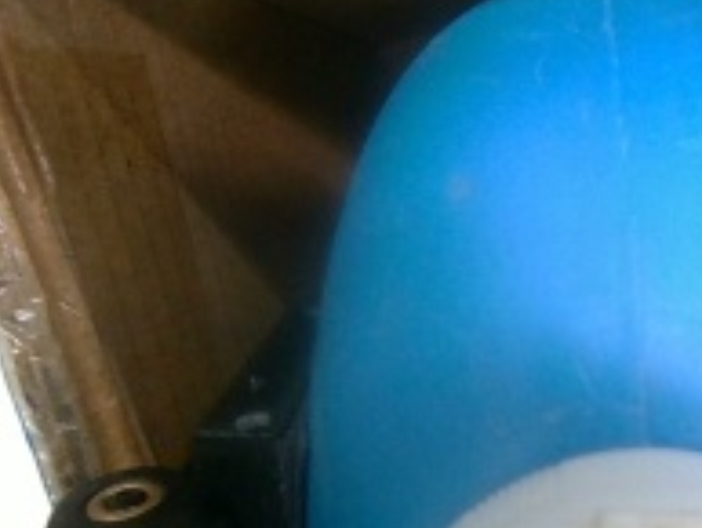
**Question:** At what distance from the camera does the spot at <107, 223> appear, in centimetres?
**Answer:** 7.9

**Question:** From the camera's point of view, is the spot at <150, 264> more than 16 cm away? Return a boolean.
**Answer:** False

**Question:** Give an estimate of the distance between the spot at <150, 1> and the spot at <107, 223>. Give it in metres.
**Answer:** 0.029

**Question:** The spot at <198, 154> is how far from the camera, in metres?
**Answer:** 0.099

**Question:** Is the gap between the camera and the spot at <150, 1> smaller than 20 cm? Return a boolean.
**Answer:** True

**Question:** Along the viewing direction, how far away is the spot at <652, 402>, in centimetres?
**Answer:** 6.1

